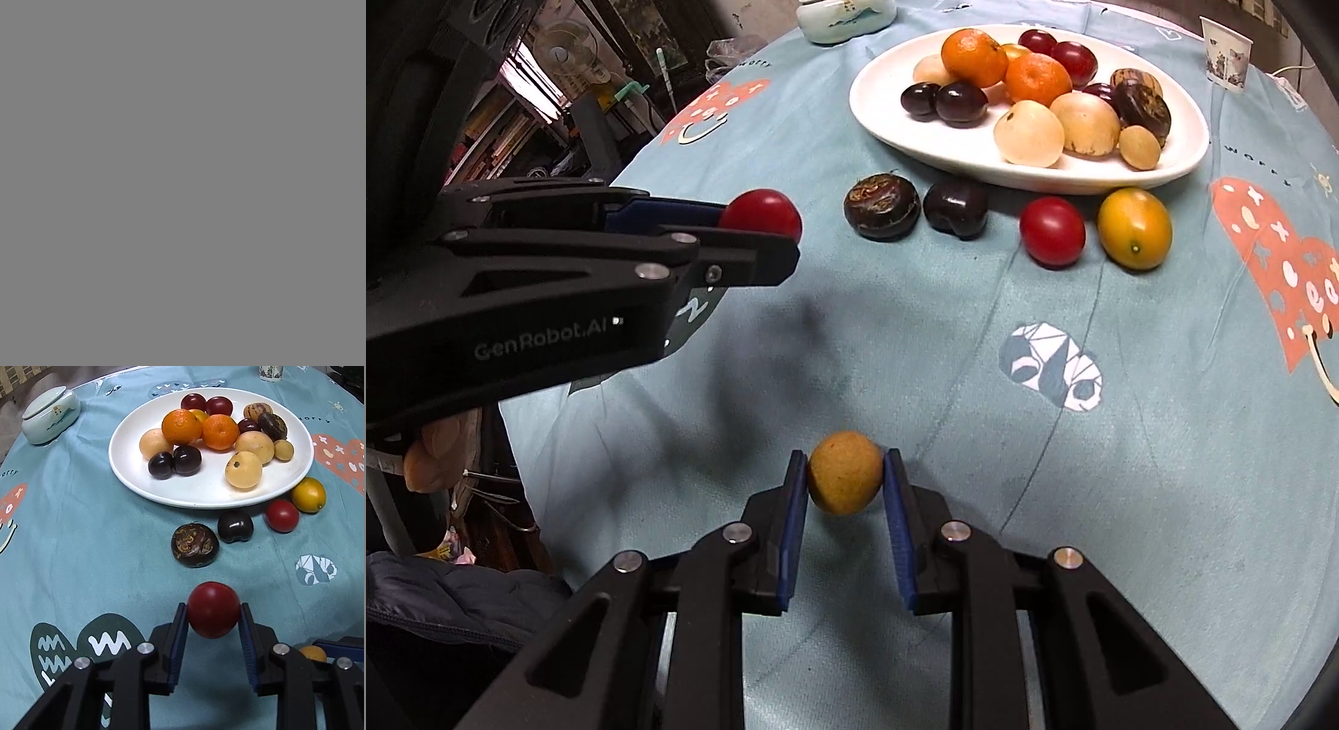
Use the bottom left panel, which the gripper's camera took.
Pick the nearer of the red cherry tomato near (213, 608) and the white plate near (208, 494). -> the red cherry tomato
Tell me how wide the red cherry tomato near (213, 608) is. -> about 2.9 centimeters
Give me the depth of the blue patterned cloth near (73, 541). -> about 19.7 centimeters
